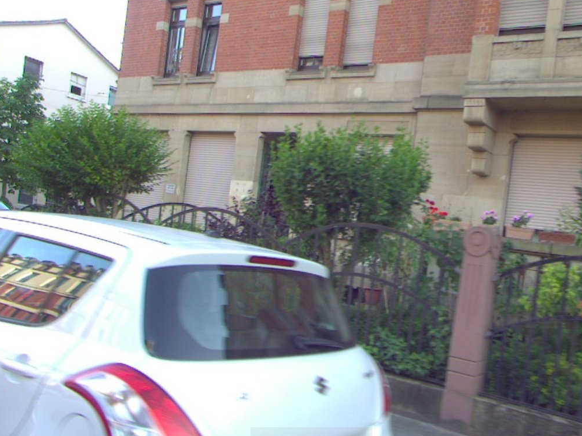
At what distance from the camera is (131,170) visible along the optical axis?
804 centimetres

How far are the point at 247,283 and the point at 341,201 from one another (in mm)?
3723

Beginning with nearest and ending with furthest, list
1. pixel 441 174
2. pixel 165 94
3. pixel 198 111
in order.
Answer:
pixel 441 174 < pixel 198 111 < pixel 165 94

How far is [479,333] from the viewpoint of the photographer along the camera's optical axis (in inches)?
185

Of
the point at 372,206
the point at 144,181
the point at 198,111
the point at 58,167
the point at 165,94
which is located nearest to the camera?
the point at 372,206

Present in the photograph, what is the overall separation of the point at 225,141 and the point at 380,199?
1049cm

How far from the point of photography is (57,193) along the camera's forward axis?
28.2 feet

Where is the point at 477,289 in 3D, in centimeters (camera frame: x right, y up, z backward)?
(159, -59, -472)

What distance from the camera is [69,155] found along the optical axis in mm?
8175

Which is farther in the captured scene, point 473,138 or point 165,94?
point 165,94

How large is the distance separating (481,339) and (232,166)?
37.6 feet

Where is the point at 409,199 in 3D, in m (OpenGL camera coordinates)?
(1.23, 0.19, -5.83)

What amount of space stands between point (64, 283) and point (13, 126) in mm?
29565

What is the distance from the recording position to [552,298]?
22.0 feet

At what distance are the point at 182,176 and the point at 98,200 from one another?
26.9ft

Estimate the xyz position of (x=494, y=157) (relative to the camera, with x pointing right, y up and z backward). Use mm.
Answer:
(3843, 1114, -10547)

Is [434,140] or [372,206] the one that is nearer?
[372,206]

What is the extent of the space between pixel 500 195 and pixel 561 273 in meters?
3.51

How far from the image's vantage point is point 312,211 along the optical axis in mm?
6098

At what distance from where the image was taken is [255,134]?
14775 millimetres

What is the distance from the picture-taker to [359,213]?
19.9 feet

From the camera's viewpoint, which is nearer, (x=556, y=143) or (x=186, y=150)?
(x=556, y=143)

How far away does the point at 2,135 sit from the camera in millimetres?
29018
